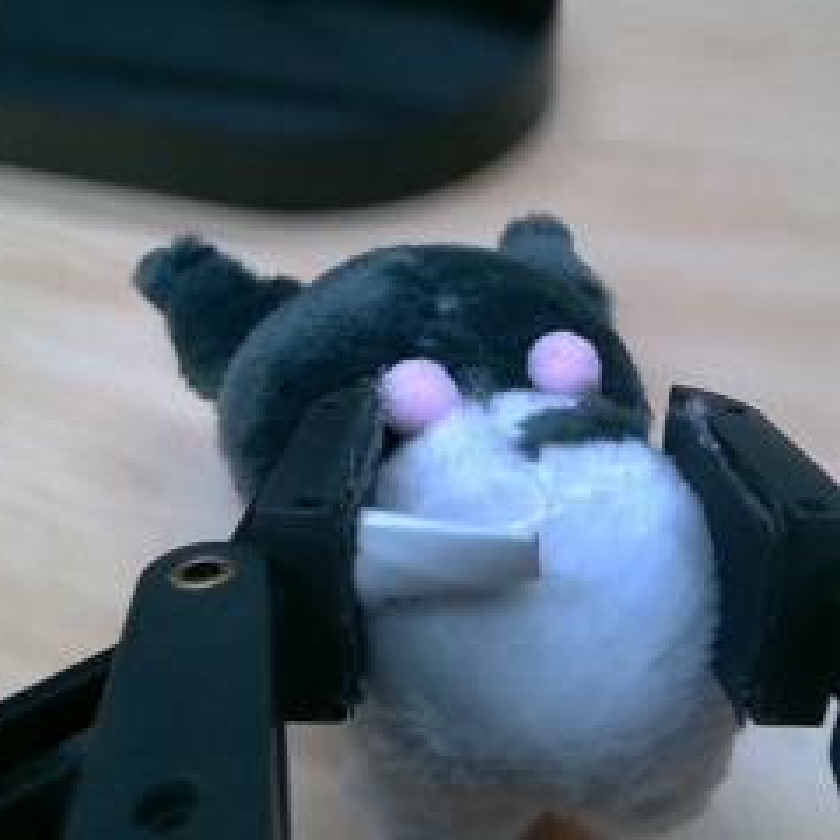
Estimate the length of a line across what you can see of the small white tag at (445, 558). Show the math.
Real size ≈ 1.8 cm
Edges: (355, 558), (537, 558)
Size in the image = 537 - 355 = 182 px
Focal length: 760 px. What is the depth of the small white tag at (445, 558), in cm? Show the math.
Distance from the camera = focal length × real size / size in the image = 760 × 1.8 / 182 = 7.5 cm
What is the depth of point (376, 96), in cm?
26.7
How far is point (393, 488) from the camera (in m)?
0.09
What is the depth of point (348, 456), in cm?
8.3
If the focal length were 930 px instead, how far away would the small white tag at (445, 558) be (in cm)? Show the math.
Distance from the camera = focal length × real size / size in the image = 930 × 1.8 / 182 = 9.2 cm
